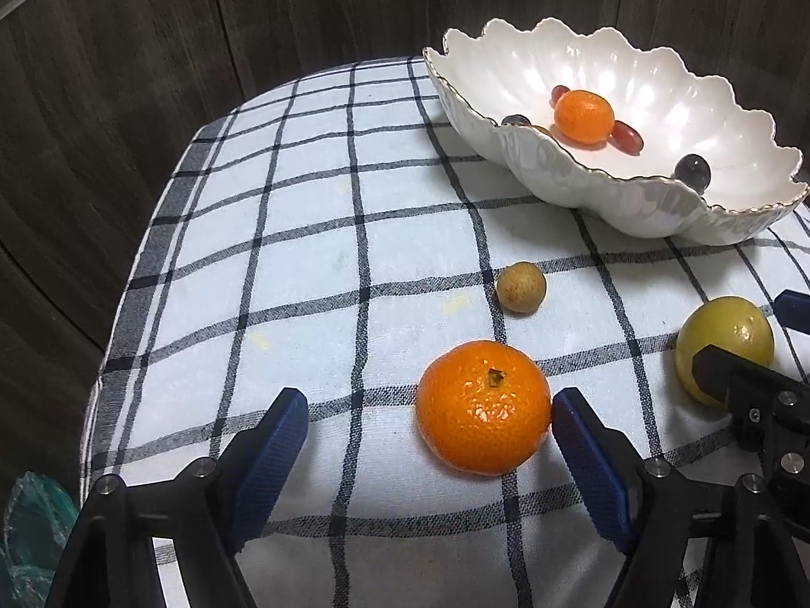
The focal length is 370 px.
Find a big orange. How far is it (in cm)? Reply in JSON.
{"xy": [484, 406], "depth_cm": 10.6}
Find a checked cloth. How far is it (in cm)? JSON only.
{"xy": [313, 258], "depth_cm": 18.9}
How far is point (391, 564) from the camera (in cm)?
10.2
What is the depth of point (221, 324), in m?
0.17
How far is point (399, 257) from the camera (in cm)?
18.8
